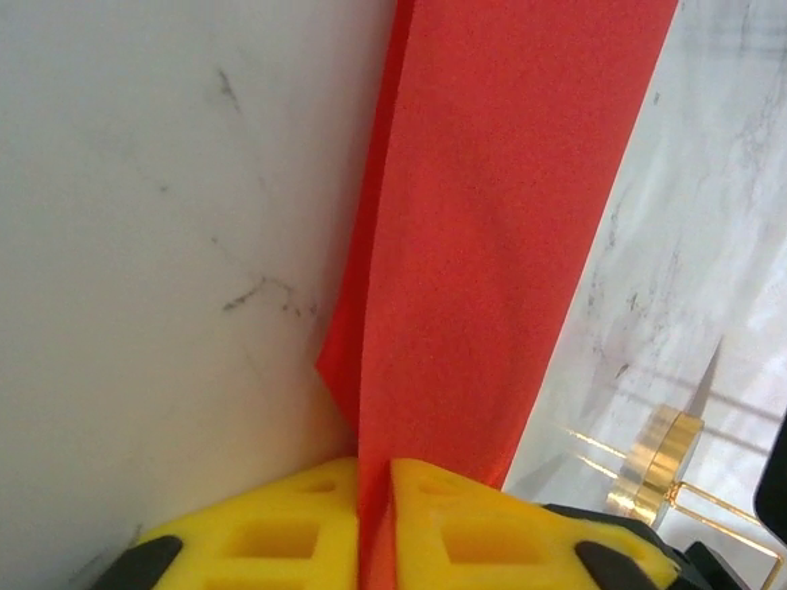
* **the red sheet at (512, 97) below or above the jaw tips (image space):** above
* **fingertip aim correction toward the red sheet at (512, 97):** 0.9 inches to the right, 2.4 inches up
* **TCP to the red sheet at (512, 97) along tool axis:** 1.1 inches
